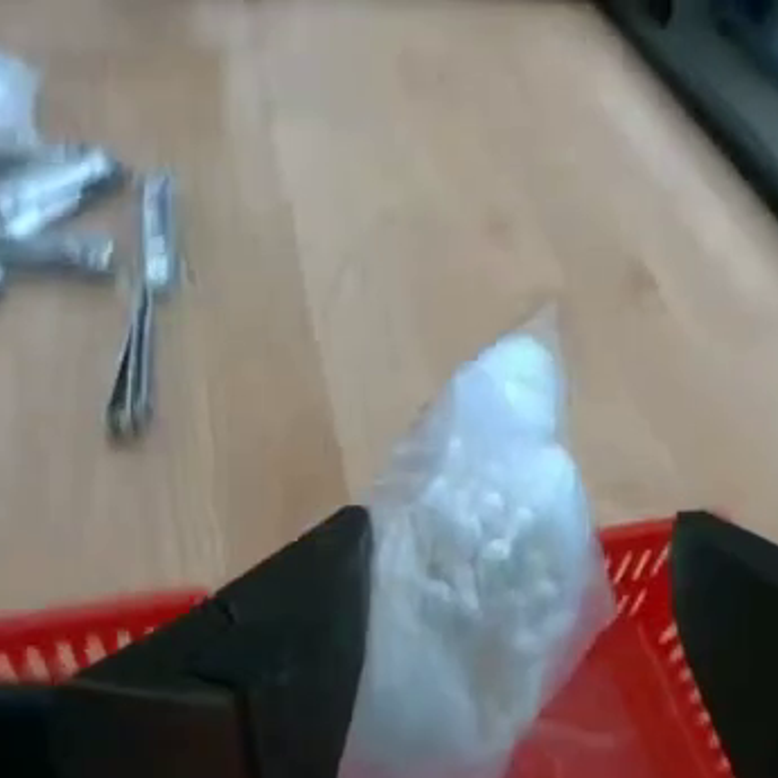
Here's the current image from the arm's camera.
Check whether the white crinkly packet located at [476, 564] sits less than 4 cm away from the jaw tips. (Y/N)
Y.

